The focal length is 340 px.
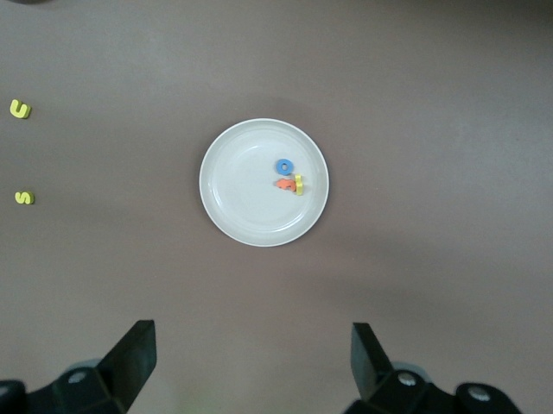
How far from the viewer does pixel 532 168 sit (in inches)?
20.58

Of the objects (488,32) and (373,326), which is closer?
(488,32)

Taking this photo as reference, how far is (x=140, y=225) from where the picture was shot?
0.56 metres

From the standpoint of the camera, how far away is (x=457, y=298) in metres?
0.56

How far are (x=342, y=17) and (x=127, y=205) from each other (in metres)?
0.45

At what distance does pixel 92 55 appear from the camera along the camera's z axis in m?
0.51

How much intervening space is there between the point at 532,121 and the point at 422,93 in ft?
0.58

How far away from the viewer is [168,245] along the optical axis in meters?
0.56

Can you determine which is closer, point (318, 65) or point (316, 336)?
point (318, 65)

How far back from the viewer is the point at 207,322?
585mm

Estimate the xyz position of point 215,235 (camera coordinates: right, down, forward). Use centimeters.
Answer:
(-10.5, 4.4, 55.6)

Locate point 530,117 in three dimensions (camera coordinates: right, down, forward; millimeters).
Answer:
(386, -139, 508)

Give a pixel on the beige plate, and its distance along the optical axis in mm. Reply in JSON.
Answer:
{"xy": [238, 189], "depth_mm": 534}

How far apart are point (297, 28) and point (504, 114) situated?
341 mm

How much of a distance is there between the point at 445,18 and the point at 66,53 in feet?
1.87

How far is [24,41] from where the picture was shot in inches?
19.84

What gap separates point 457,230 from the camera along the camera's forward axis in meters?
0.54

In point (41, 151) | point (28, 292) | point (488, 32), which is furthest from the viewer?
point (28, 292)
